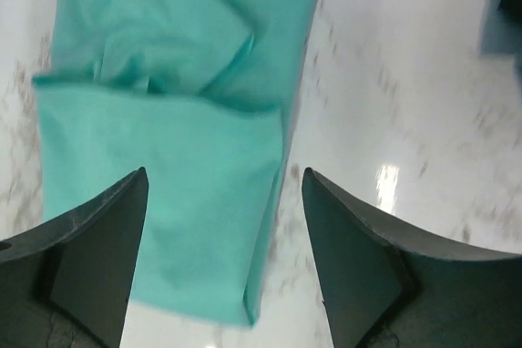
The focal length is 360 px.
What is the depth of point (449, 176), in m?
0.254
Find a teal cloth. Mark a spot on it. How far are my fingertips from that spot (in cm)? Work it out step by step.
Where the fingertips would meet: at (224, 180), depth: about 14.9 cm
Teal cloth: at (185, 10), depth: about 29.0 cm
Forward = object depth - fingertip depth = 29.0 - 14.9 = 14.1 cm
Right of the fingertips: about -3.3 cm
Down from the fingertips: about -11.8 cm
Distance = sqrt(forward^2 + right^2 + down^2) = sqrt(14.1^2 + (-3.3)^2 + (-11.8)^2) = 18.7 cm
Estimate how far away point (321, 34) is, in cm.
27.4
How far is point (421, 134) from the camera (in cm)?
25.8
